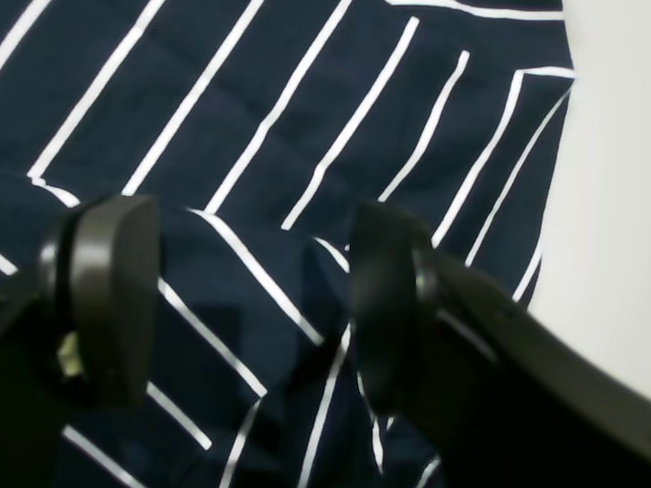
Prompt: Has pixel (178, 156) got more than 10 cm of space between it and the camera?
Response: Yes

Prompt: Is pixel (409, 478) farther from the camera than pixel (605, 349), or is it the other way around?
Response: pixel (605, 349)

Prompt: From pixel (605, 349), how far is pixel (281, 150) in centimetres?
Response: 20.0

Prompt: What is the direct line distance between pixel (1, 368) and pixel (178, 156) in centimetres?
Response: 11.5

Prompt: Tell me the distance between the camera and pixel (1, 368). Give it in centimetres.
Response: 6.6

